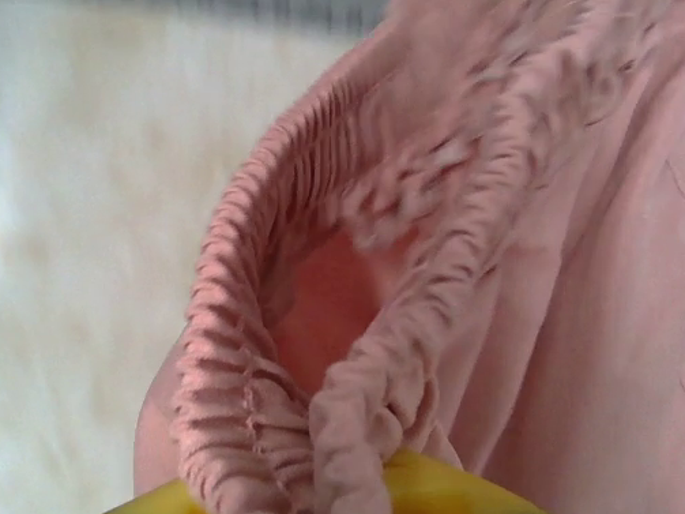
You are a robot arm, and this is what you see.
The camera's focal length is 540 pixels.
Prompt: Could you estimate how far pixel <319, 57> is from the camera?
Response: 34.9 cm.

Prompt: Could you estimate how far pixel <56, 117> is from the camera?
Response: 27.6 cm.

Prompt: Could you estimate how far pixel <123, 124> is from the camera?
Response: 28.5 cm.

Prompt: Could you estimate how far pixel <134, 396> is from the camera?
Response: 22.3 cm.

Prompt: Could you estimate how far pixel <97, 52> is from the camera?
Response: 30.3 cm.

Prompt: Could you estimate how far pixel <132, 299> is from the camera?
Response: 24.2 cm.

